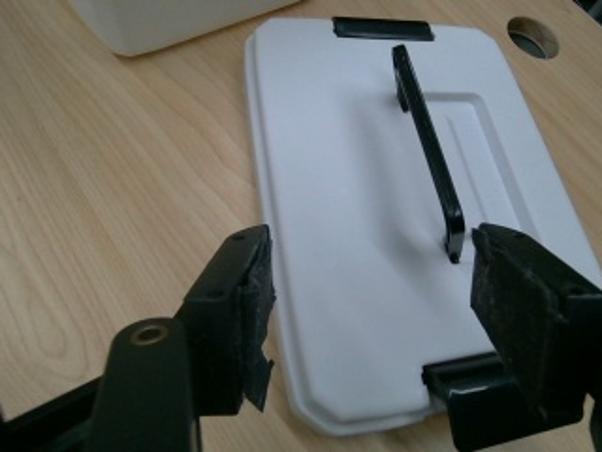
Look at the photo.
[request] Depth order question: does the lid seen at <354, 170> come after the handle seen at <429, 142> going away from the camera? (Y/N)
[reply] Y
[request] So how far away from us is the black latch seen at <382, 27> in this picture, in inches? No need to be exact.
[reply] Somewhere near 10 in.
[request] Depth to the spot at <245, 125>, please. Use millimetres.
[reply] The spot at <245, 125> sits about 249 mm away.
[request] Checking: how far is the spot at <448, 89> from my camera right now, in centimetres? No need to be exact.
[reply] 25 cm or so.
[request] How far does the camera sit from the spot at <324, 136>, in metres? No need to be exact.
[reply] Looks like 0.22 m.
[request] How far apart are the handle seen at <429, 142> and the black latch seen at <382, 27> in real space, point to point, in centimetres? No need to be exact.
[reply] Around 12 cm, point to point.
